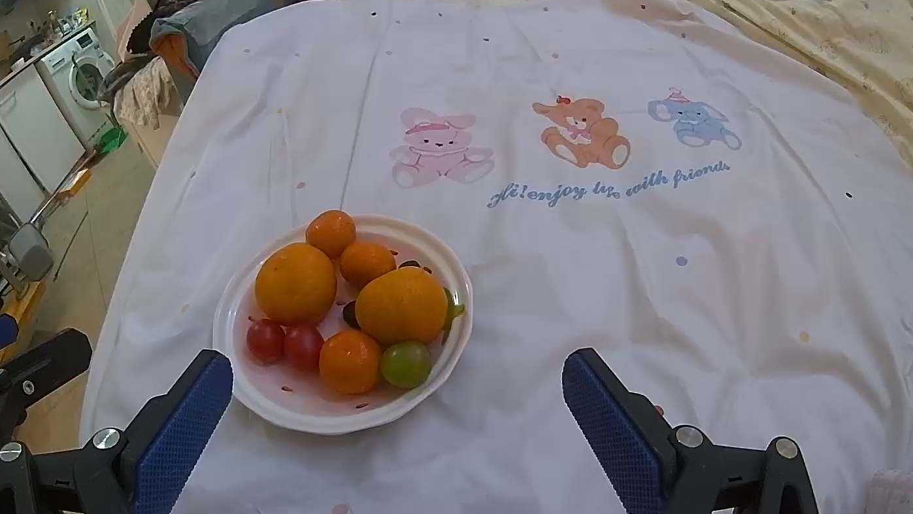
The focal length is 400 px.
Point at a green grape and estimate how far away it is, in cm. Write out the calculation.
Location: (405, 364)
Opposite edges: (381, 374), (430, 358)
Apparent size = sqrt((430 - 381)**2 + (374 - 358)**2) = 52 px
Actual size ~ 3.1 cm
Distance = focal length * actual size / apparent size = 400 * 3.1 / 52 = 23.8 cm
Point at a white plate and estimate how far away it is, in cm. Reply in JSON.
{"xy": [342, 415], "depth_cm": 24.0}
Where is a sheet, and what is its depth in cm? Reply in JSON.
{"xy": [610, 274], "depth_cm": 28.0}
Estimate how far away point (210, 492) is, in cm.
20.6
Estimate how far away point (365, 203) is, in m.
0.39
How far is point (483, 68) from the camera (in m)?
0.55
